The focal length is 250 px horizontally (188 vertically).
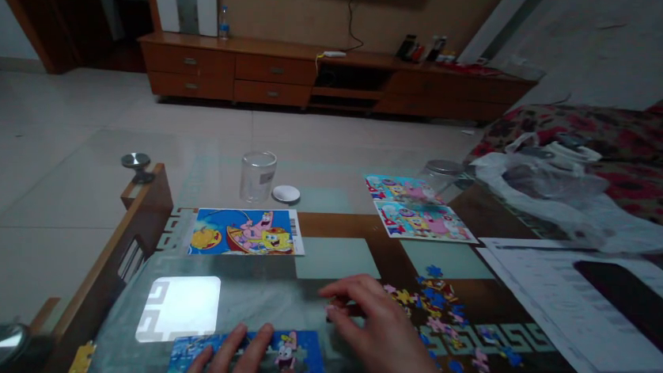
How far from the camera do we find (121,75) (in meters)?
1.493

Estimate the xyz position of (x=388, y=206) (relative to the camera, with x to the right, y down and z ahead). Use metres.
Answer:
(0.102, 0.048, 0.512)

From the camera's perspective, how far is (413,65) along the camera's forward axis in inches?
68.33

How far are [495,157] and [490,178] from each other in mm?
96

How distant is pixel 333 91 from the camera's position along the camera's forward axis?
60.91 inches

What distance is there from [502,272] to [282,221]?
1.135 ft

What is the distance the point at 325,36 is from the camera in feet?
4.823

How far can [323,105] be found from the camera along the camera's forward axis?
161.1 centimetres

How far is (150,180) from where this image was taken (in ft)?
1.565

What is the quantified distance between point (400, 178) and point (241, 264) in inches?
16.09

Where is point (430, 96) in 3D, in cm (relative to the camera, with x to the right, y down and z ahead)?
(63.0, -78.5, 174.7)

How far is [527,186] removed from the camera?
636mm

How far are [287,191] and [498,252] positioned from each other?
0.371 meters

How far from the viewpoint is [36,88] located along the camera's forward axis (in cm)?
112.4

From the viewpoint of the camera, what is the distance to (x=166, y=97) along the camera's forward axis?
4.336 ft

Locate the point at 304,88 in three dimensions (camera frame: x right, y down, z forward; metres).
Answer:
(-0.166, -0.801, 1.468)

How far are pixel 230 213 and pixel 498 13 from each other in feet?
7.471
